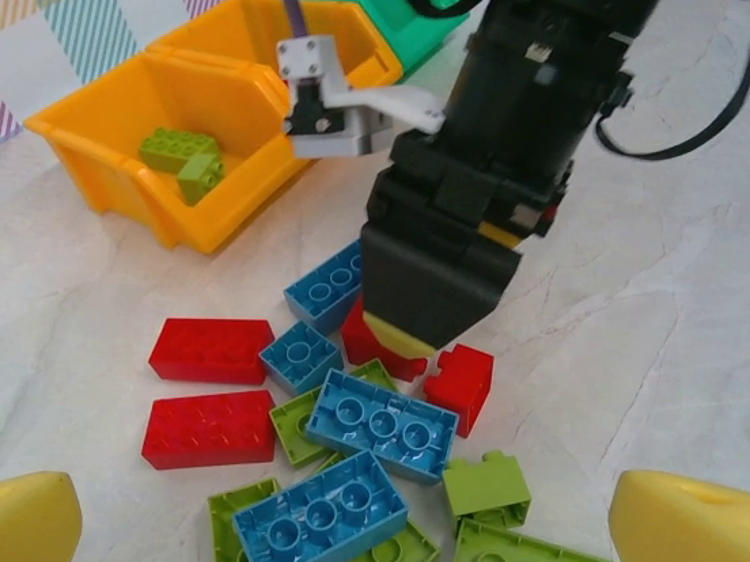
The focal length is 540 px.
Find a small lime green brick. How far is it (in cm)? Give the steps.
Pixel: (488, 490)
Opposite edges: (448, 500), (524, 484)
Size in pixels = √((524 - 448)² + (500 - 484)²) = 78 px
Physical size ≈ 3.1 cm
Distance = focal length × physical size / size in pixels = 540 × 3.1 / 78 = 21.5 cm
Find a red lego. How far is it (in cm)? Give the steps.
Pixel: (194, 350)
Opposite edges: (210, 380), (213, 319)
Size in pixels = √((213 - 210)² + (380 - 319)²) = 61 px
Physical size ≈ 3.5 cm
Distance = focal length × physical size / size in pixels = 540 × 3.5 / 61 = 31.0 cm
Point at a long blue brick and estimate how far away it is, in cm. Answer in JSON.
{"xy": [322, 297], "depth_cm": 30.6}
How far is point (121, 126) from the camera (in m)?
0.442
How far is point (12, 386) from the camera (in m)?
0.330
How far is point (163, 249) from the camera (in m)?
0.392
